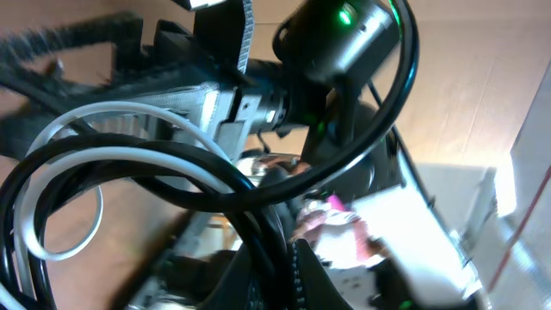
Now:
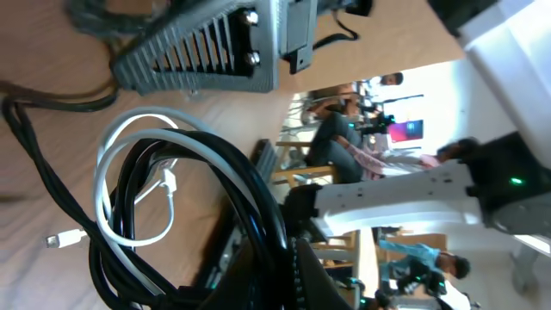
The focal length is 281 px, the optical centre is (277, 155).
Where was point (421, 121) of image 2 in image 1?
hidden
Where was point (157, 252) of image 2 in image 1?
[61, 296]
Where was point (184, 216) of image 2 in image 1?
[103, 259]
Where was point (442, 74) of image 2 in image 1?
hidden
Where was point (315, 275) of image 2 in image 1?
on the gripper
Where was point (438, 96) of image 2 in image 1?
hidden
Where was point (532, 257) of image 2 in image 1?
out of view
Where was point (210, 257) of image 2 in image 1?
[117, 306]
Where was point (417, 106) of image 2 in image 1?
hidden
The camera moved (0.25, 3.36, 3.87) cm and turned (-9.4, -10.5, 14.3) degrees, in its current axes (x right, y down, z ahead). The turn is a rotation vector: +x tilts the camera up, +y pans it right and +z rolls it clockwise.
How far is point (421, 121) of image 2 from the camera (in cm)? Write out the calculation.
In image 1: hidden, so can't triangulate
Depth: about 291.0 cm
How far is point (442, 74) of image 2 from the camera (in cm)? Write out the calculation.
In image 1: hidden, so can't triangulate
Depth: about 301.3 cm
